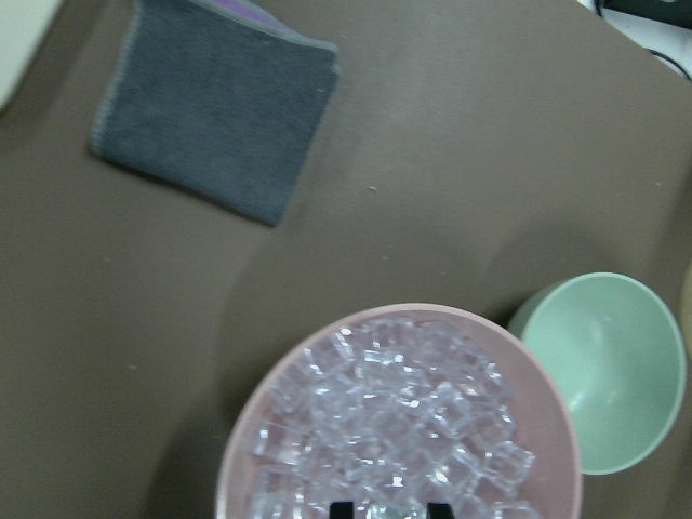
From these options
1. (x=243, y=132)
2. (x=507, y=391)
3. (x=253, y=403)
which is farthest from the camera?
(x=243, y=132)

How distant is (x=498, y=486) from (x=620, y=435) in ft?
0.426

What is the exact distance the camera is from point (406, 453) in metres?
0.294

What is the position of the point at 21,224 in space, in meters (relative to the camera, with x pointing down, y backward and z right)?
(-0.021, -0.309, -0.202)

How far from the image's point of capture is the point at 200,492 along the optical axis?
32.9 centimetres

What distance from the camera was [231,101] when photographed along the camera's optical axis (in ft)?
1.068

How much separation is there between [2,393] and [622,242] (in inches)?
17.62

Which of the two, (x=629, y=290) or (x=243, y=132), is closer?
(x=243, y=132)

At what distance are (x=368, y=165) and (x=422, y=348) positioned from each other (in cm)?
13.5

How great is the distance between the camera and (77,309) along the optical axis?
1.035 feet

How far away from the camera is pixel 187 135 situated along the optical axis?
1.042ft

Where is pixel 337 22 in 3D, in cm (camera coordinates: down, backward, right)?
(-16.4, -34.8, -0.7)

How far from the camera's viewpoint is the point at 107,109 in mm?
316

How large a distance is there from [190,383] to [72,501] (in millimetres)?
101

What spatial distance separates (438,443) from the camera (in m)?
0.298

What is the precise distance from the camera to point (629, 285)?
1.125 ft

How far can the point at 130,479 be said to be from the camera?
321mm

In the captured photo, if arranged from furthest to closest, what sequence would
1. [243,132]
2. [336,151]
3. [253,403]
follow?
1. [336,151]
2. [243,132]
3. [253,403]

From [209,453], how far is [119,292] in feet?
0.396

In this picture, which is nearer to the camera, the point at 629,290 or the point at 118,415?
the point at 118,415

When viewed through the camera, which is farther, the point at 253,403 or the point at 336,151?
the point at 336,151

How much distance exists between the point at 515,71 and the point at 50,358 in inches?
14.87

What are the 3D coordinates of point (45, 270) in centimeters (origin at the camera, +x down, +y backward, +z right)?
(0.8, -31.2, -18.8)
